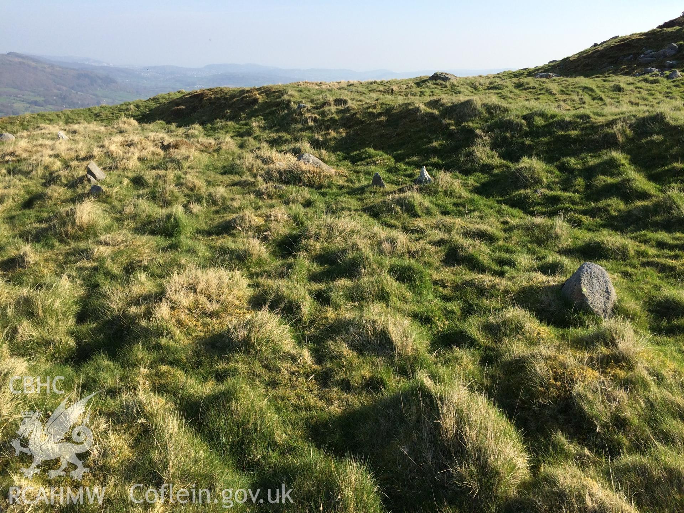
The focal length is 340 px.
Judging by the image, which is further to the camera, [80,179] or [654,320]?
[80,179]

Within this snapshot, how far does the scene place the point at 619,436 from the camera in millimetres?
3178

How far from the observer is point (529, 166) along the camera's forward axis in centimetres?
1091

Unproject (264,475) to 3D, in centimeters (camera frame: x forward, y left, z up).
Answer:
(300, 68, -191)

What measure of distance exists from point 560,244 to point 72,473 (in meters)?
8.62

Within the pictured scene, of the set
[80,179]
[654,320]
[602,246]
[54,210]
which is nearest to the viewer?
[654,320]

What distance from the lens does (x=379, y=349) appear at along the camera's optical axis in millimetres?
4496

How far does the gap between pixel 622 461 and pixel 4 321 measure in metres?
7.28

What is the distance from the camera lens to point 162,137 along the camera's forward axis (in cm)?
1911

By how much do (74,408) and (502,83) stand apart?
31245mm

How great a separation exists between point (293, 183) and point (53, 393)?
9345 mm

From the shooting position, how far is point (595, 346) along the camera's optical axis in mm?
4293

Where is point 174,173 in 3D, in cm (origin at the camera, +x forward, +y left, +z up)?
(1282, 624, 308)

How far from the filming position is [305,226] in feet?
28.9

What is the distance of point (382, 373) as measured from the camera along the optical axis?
4094 mm

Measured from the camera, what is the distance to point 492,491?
2.70 metres

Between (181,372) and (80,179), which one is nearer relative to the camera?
(181,372)

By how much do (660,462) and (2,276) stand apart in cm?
952

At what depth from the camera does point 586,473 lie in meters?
2.84

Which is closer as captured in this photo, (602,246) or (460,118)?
(602,246)

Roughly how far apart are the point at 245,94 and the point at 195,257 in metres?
24.1

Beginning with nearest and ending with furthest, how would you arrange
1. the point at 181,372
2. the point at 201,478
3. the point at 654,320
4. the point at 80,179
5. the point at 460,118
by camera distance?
the point at 201,478
the point at 181,372
the point at 654,320
the point at 80,179
the point at 460,118

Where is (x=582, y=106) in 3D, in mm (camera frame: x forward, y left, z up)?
(17641, -12333, 7695)
